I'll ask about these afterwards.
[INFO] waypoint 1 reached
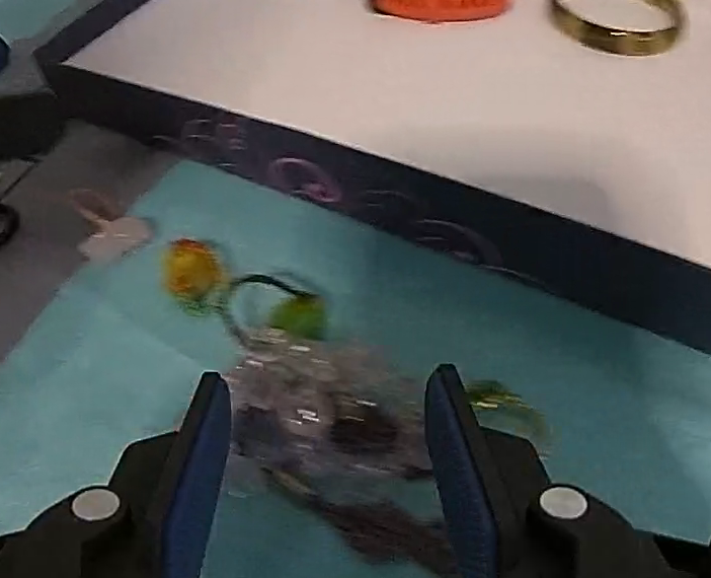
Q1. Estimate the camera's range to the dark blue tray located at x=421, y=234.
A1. 7 inches

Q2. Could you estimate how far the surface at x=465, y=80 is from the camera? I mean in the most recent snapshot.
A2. 9 inches

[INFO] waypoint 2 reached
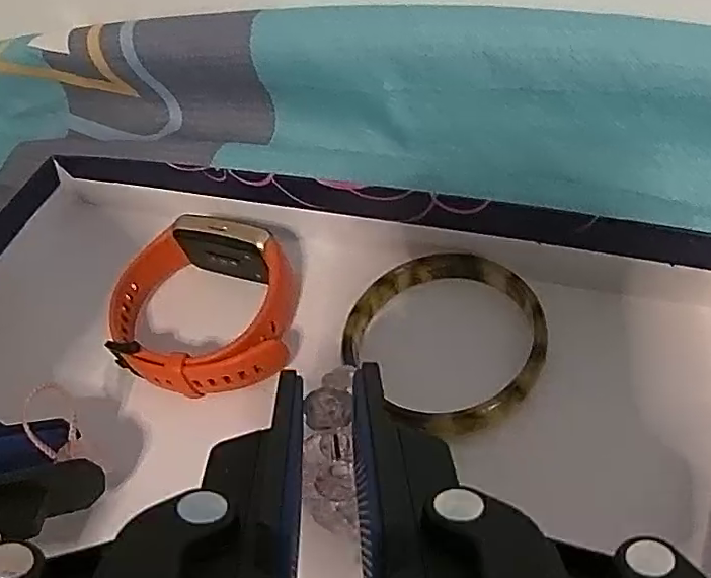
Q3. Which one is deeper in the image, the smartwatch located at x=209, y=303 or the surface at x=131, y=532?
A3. the smartwatch located at x=209, y=303

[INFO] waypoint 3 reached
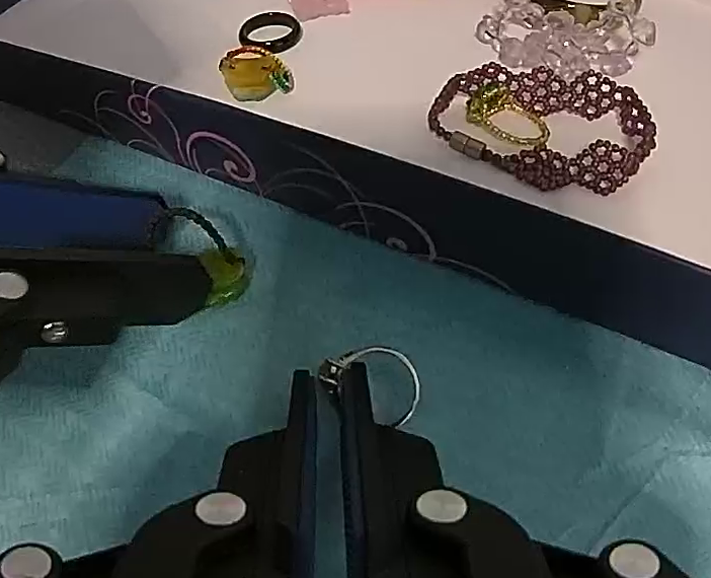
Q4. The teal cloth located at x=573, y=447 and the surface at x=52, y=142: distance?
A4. 7 inches

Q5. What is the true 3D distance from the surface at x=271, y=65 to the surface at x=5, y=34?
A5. 5 inches

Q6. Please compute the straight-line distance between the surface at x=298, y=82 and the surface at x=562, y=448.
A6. 5 inches

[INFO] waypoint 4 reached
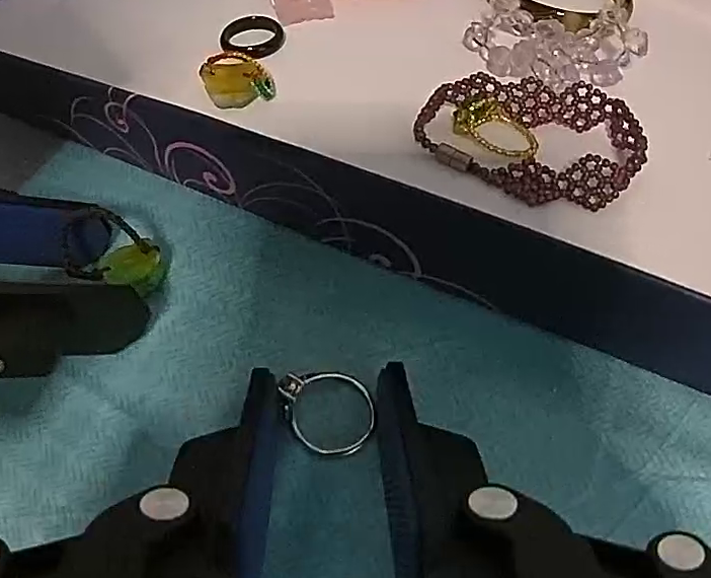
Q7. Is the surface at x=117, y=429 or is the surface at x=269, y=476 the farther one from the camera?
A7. the surface at x=117, y=429

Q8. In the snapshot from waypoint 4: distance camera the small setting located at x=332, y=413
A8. 5 inches

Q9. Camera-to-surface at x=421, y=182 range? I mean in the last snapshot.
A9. 6 inches

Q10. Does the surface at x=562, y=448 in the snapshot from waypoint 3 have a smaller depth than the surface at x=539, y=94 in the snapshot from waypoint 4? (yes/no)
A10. yes

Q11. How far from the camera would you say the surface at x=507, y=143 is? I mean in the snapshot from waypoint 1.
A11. 8 inches

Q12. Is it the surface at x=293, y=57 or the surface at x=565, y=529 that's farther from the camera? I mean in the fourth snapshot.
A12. the surface at x=293, y=57

